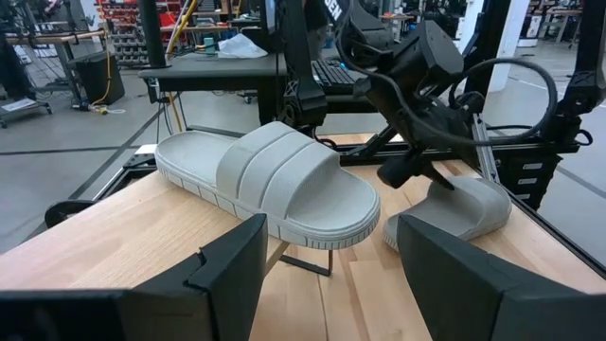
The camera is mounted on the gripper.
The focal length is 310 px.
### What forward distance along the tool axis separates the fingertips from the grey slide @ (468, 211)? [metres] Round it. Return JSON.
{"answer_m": 0.32}

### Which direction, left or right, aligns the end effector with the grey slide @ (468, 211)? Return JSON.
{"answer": "right"}

